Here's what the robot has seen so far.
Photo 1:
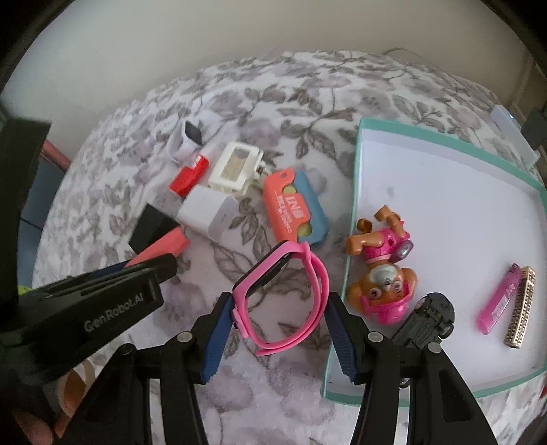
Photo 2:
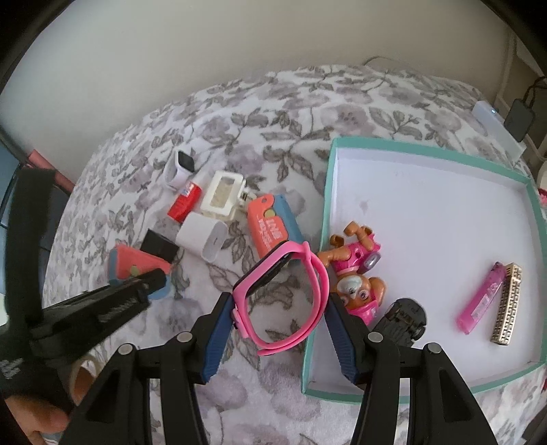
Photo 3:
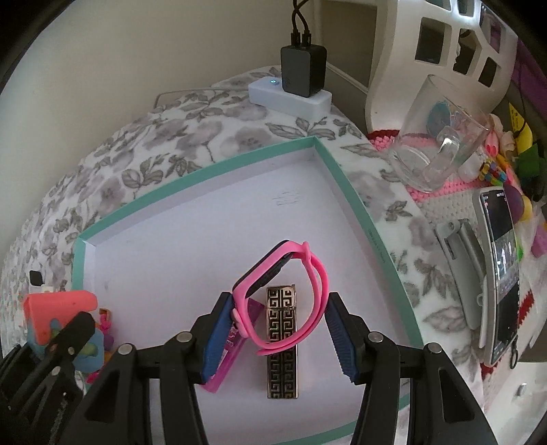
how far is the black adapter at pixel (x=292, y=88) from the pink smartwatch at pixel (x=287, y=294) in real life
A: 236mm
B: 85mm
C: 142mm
A
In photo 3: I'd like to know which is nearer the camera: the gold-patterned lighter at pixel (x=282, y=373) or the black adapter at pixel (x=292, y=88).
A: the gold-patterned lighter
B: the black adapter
A
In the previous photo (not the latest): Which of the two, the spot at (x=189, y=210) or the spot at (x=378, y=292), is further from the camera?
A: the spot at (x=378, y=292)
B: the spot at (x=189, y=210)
B
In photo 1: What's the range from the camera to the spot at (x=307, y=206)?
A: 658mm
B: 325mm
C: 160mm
C
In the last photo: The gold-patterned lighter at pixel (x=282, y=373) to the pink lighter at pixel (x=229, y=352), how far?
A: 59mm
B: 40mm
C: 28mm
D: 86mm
B
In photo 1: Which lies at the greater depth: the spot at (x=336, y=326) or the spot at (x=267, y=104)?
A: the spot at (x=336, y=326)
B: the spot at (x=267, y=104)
B
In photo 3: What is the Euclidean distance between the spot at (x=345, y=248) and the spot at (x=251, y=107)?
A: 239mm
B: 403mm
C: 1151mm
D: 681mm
A
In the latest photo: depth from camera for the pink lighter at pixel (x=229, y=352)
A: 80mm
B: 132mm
B
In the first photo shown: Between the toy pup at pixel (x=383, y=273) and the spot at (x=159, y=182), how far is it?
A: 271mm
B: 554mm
A
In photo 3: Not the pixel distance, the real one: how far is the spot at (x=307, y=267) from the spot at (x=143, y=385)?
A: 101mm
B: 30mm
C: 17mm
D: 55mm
A
